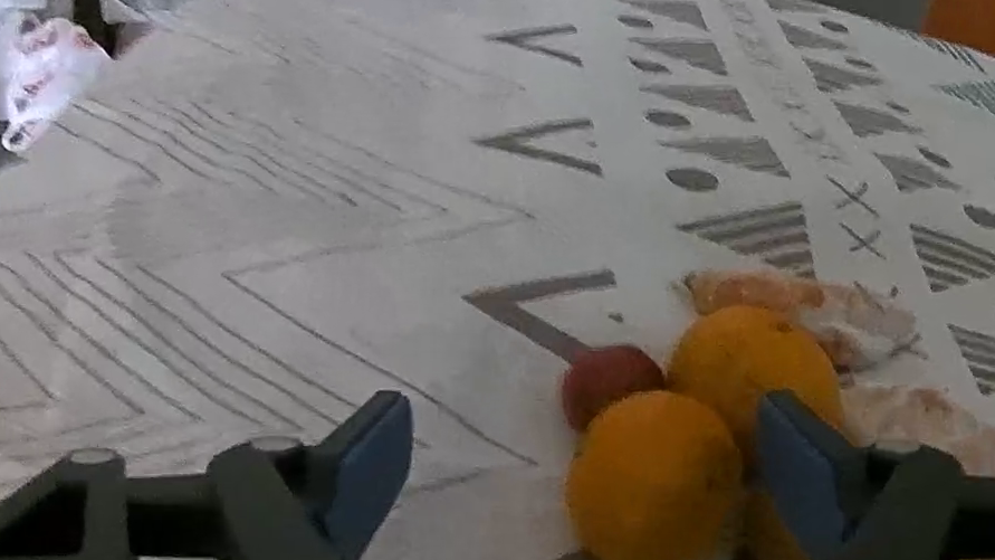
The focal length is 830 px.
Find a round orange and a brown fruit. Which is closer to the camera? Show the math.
Round orange: pixel (656, 470), depth ≈ 16.2 cm
Brown fruit: pixel (606, 373), depth ≈ 19.4 cm
Compare the depths: 16.2 < 19.4
Answer: round orange
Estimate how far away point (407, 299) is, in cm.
21.9
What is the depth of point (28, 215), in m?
0.21
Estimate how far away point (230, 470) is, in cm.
9.0
